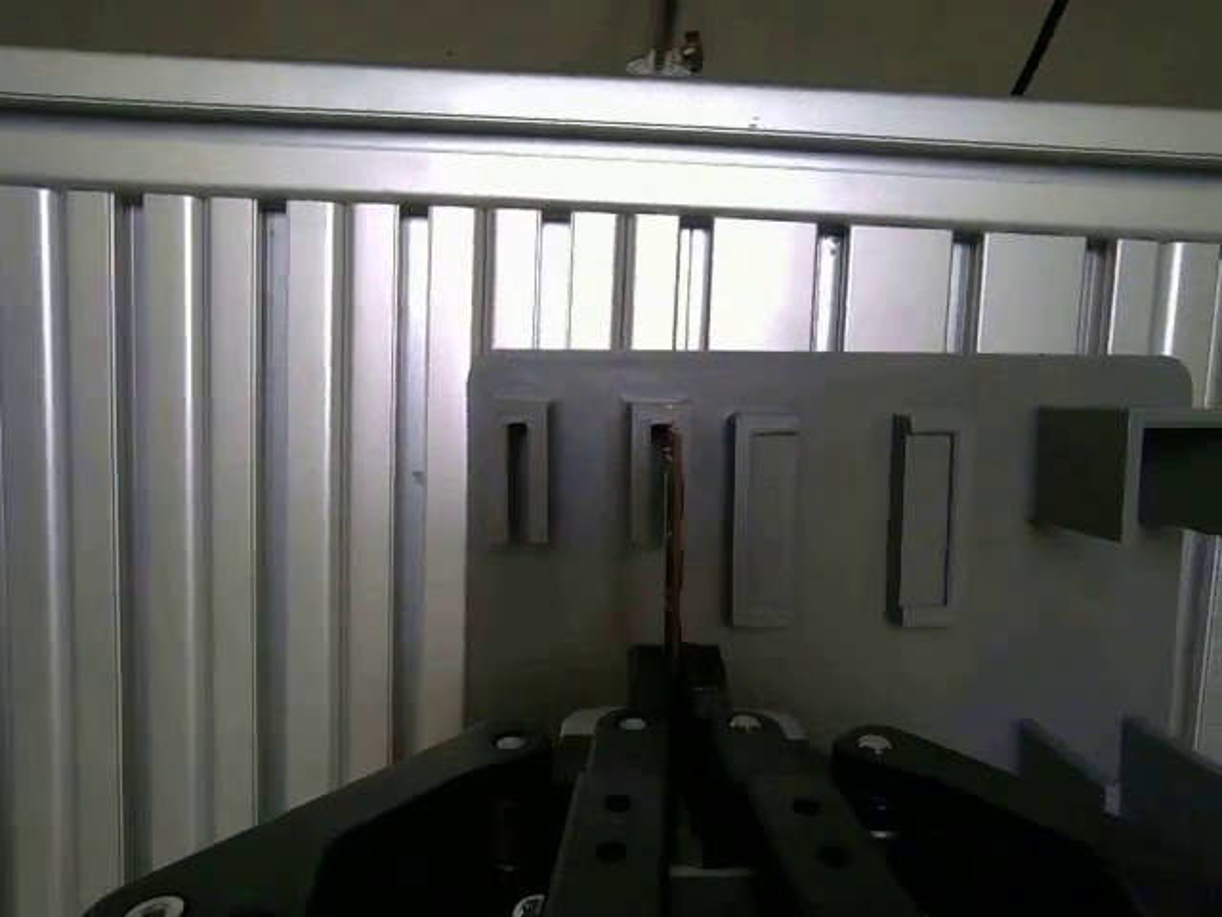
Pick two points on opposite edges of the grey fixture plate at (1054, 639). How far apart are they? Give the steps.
Actual size ≈ 20.6 cm
Edge pixels: (469, 553), (1179, 565)
Size in the image = √((1179 − 469)² + (565 − 553)²) = 710 px
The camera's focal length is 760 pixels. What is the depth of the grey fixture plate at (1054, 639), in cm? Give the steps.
Distance = focal length × actual size ÷ size in the image = 760 × 20.6 ÷ 710 = 22.1 cm
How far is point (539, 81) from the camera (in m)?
0.207
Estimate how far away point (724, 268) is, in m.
0.213
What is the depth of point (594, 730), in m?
0.117
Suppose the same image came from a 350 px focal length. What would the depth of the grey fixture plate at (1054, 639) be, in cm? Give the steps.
Distance = focal length × actual size ÷ size in the image = 350 × 20.6 ÷ 710 = 10.2 cm
